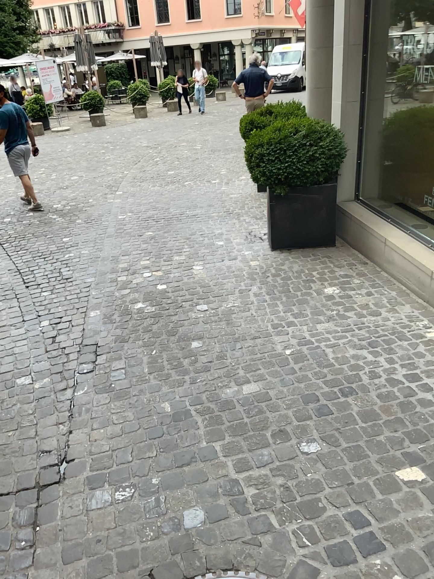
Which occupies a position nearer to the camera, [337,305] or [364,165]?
[337,305]

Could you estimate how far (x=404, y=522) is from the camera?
1.75 metres

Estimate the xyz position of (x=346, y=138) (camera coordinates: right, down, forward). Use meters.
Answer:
(1.20, -1.35, 4.48)

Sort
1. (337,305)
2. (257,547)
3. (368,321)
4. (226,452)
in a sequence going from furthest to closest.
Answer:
(337,305) > (368,321) > (226,452) > (257,547)

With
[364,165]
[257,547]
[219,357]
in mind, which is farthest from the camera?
[364,165]

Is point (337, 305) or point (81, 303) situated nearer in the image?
point (337, 305)

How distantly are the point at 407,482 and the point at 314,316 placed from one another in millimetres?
1466

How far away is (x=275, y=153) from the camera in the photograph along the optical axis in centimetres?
416

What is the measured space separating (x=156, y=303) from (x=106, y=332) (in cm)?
51

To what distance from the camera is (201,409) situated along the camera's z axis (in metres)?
2.48

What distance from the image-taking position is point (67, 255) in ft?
16.0

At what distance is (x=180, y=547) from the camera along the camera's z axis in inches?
69.0

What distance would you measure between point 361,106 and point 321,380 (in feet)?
9.55

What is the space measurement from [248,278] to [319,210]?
1021 millimetres

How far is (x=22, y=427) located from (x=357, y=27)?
4.00 meters

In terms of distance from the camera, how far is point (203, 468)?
6.88ft

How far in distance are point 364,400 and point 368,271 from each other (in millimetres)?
1736

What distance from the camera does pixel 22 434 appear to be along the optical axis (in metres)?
2.41

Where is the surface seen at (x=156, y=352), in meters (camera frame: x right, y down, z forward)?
(-0.38, 0.44, 3.06)

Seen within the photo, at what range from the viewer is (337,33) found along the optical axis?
4.18 m

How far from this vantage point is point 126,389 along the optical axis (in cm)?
271

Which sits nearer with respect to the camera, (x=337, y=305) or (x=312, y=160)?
(x=337, y=305)

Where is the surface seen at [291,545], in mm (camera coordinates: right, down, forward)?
(268, 927, 1710)
